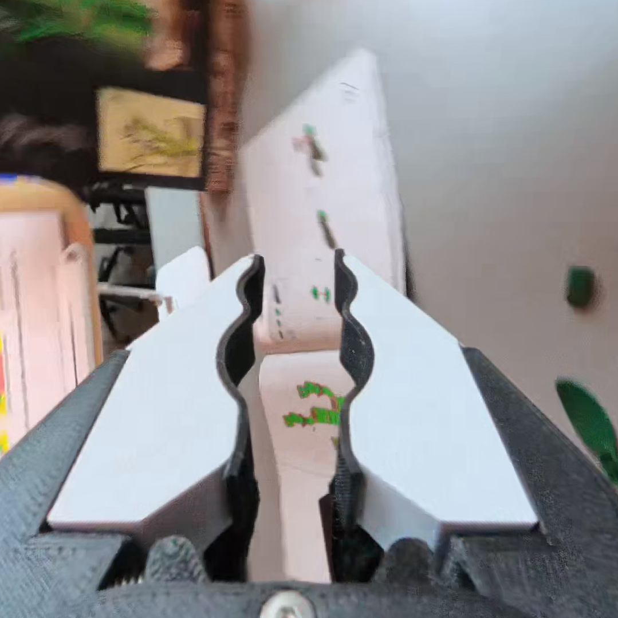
The real-world distance between pixel [56, 223] and pixel [355, 567] is approximately 38 cm.
The camera depth at pixel [301, 51] is 35 cm.
The vector from pixel [398, 63] to pixel [151, 334] has a length of 25 cm.
